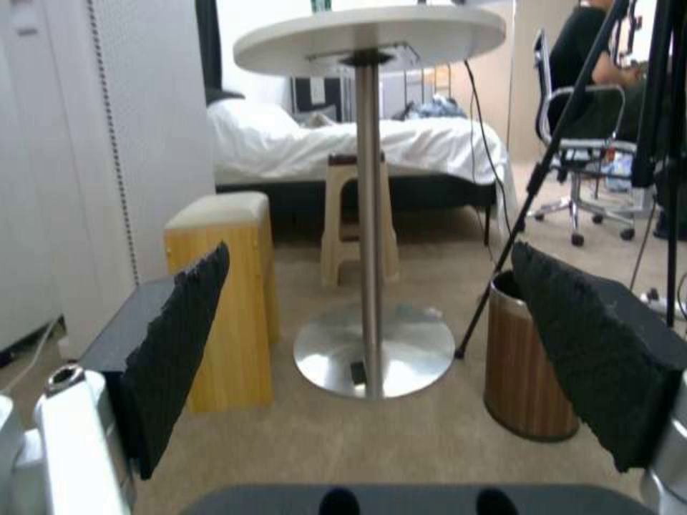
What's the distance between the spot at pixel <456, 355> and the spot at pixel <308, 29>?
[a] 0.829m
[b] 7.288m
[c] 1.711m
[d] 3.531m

a

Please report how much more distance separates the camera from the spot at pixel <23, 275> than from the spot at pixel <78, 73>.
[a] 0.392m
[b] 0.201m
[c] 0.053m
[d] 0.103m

a

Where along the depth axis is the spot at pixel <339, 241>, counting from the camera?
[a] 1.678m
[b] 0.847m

a

